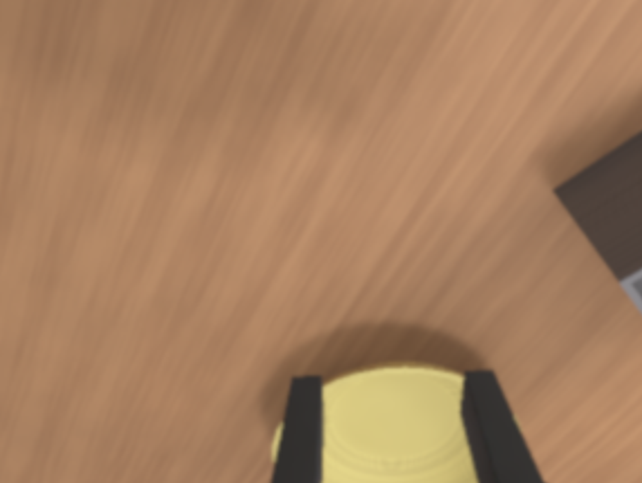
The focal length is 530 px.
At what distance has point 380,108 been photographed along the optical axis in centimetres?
21.7

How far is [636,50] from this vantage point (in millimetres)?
197

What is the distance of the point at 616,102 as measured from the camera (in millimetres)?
209

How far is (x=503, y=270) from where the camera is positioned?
25.6cm

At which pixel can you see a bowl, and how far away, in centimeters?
(396,448), 32.4 centimeters

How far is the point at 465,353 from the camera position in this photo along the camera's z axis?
0.938ft

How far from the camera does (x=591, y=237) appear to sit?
7.67 inches

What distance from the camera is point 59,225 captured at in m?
0.257

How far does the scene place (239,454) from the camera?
340mm
